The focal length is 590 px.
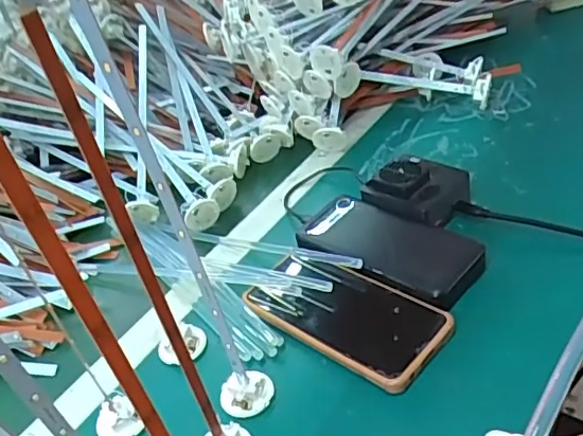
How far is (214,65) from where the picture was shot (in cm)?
78.0

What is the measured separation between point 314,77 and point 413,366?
13.99 inches

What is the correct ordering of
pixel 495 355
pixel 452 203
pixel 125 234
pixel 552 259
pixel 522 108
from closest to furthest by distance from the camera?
pixel 125 234
pixel 495 355
pixel 552 259
pixel 452 203
pixel 522 108

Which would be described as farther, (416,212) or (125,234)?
(416,212)

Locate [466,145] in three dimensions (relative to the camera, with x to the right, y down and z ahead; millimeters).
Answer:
(185, -76, 630)

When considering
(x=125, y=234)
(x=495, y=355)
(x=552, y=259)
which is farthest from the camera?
(x=552, y=259)

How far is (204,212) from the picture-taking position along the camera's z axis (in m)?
0.600

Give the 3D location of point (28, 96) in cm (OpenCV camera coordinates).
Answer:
(-31.3, -14.3, 73.0)

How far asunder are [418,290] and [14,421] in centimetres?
37.8

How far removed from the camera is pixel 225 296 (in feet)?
1.639

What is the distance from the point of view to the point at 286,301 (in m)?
0.485

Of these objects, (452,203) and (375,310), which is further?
(452,203)

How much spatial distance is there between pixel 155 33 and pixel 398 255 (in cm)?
46.9

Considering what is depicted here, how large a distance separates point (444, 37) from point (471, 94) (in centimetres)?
10.0

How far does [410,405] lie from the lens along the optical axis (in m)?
0.396

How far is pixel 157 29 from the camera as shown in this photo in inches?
30.51

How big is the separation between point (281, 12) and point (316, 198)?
0.245 meters

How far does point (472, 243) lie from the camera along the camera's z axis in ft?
1.589

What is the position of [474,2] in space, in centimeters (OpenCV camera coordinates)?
(22.8, -26.7, 76.0)

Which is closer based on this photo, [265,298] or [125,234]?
[125,234]

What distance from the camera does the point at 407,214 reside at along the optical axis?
20.47 inches

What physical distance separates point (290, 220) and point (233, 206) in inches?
3.66

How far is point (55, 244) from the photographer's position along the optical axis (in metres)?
0.250
